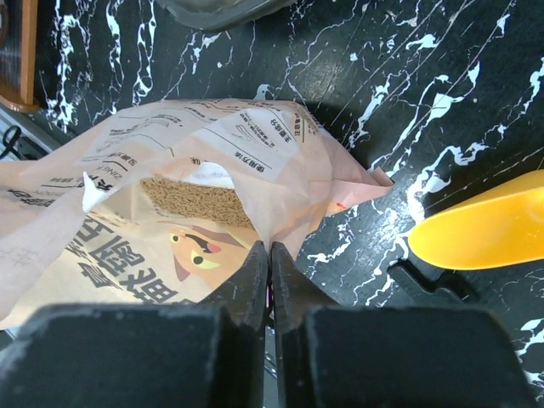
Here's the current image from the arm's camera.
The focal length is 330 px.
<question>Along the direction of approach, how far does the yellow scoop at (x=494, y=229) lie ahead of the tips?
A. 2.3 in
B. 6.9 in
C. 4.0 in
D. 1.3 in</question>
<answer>A.</answer>
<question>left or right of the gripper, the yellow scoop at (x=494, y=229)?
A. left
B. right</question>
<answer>B.</answer>
